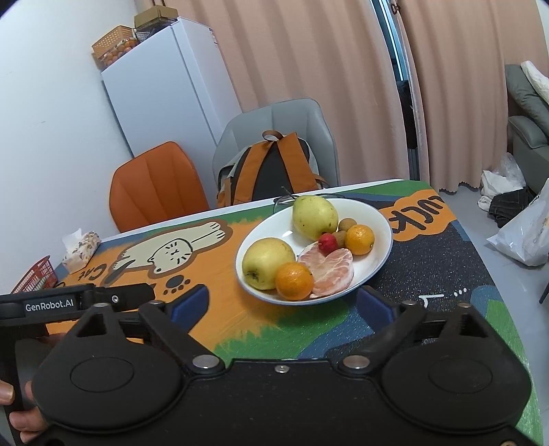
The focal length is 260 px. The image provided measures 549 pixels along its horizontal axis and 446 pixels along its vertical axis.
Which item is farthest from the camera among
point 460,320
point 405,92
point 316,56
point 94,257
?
point 405,92

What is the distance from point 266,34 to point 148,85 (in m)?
0.74

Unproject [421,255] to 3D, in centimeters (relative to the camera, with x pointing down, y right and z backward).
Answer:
(3.8, 18.0, -29.3)

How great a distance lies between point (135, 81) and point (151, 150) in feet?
1.22

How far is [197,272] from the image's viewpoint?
1.343 ft

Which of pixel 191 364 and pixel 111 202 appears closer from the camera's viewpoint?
pixel 191 364

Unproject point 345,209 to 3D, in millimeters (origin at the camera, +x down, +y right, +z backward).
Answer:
(-25, 95, -375)

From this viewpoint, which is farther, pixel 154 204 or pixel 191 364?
pixel 154 204

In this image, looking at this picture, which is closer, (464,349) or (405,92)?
(464,349)

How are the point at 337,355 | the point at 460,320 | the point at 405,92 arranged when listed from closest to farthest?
the point at 460,320
the point at 337,355
the point at 405,92

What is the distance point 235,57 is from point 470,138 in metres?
1.59

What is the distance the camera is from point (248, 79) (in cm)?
135.9

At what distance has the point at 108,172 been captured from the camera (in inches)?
40.79

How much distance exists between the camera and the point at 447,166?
4.716 feet

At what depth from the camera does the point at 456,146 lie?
133.2 centimetres

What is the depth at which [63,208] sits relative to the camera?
0.77 metres

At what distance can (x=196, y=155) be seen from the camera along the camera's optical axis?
45.15 inches

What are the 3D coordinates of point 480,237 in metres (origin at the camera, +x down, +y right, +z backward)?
(0.065, 1.127, -1.133)

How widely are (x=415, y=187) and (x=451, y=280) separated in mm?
231

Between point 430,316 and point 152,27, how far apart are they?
1409 millimetres

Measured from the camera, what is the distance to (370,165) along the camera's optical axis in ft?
4.97

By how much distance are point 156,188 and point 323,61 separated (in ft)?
3.73

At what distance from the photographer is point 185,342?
6.4 centimetres
